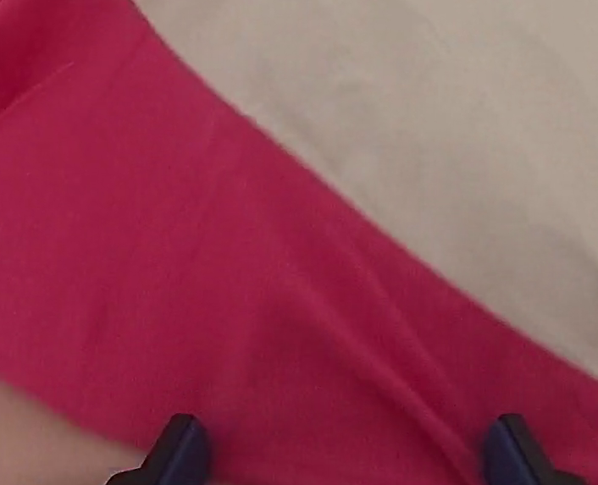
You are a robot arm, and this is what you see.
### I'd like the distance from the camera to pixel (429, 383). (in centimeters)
11 cm

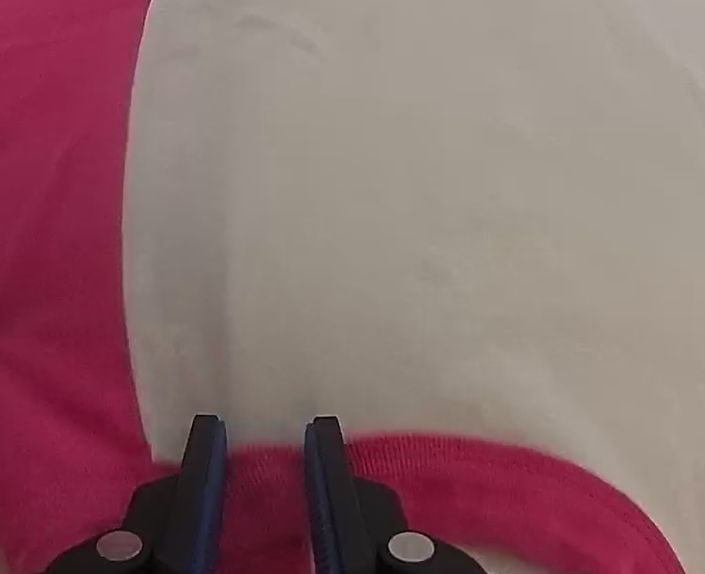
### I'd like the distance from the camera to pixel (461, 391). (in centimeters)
13 cm

